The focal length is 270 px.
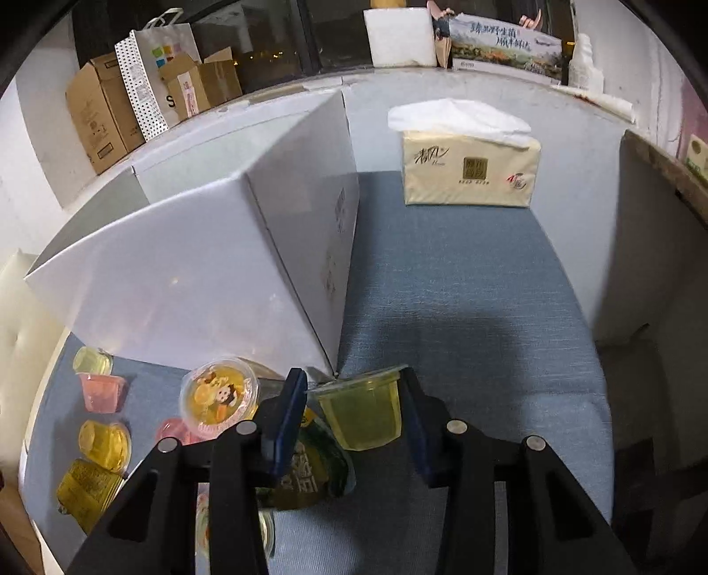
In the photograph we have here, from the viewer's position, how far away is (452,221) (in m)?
0.225

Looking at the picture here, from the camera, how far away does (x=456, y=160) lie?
20.1 cm

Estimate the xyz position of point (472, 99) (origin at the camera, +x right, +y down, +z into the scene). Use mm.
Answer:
(163, -272, 254)

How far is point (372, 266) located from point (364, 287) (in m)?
0.021

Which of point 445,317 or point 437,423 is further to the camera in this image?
point 445,317

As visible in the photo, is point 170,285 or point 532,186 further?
point 532,186

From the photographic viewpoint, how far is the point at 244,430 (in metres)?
0.074

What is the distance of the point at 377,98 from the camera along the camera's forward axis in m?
0.279

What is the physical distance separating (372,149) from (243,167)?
1.116ft

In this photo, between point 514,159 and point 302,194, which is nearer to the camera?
point 302,194

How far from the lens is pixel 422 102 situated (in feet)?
0.610

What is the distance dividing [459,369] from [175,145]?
1.124 feet

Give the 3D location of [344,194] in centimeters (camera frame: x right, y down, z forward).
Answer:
(-0.3, -8.0, 18.4)

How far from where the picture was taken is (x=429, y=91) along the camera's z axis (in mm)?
260

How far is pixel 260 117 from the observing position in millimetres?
202

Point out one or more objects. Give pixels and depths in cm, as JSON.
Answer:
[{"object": "tissue pack", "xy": [471, 170], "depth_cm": 20.6}, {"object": "green jelly cup", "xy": [361, 408], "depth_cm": 10.9}]

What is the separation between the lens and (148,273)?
0.084 meters

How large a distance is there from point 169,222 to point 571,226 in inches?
22.18
